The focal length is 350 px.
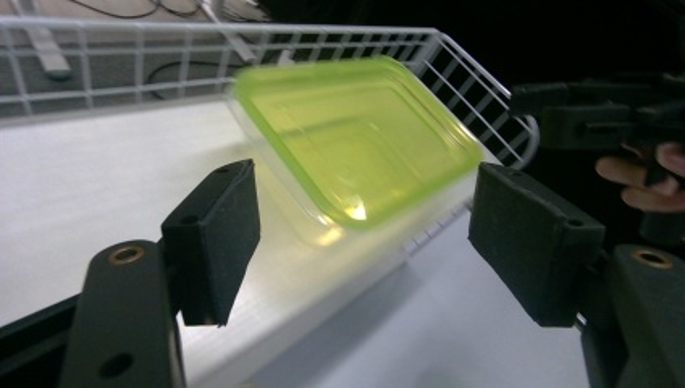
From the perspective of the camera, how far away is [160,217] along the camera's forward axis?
177 mm

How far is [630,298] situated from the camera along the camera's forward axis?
0.061 metres

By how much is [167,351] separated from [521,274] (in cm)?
8.0

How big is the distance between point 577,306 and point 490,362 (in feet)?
1.452

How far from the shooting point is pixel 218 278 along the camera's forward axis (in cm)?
8.0

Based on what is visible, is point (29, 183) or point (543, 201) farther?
point (29, 183)

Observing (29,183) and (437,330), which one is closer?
(29,183)

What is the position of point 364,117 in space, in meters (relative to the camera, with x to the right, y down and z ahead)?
(0.015, -0.052, 0.239)

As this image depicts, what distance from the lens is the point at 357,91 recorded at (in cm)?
25.1

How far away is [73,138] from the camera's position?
18.1cm

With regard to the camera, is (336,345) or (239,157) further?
(336,345)

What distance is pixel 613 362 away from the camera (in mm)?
63

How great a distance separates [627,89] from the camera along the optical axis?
0.239 metres

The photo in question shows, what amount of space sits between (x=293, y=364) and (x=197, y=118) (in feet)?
0.848

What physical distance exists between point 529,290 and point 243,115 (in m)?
0.150

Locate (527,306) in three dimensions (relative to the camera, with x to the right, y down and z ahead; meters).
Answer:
(0.046, 0.028, 0.086)

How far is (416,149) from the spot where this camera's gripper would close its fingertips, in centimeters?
14.4

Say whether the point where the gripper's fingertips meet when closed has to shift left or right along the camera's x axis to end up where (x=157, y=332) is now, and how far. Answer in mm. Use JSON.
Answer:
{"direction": "left", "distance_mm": 33}

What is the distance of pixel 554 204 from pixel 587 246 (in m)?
0.011

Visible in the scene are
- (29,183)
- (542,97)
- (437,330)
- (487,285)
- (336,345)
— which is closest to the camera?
(29,183)

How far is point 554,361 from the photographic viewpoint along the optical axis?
19.72 inches

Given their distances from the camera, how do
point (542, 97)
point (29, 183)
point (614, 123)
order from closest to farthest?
1. point (29, 183)
2. point (614, 123)
3. point (542, 97)

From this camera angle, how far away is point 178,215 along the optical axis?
75mm

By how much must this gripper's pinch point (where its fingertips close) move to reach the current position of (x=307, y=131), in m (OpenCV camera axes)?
(-0.025, -0.032, 0.098)

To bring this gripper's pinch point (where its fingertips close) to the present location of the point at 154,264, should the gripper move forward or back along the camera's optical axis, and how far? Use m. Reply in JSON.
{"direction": "back", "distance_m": 0.039}

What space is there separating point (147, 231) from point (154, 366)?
140mm

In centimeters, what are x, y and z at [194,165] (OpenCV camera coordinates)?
(-8.5, -1.6, 20.0)
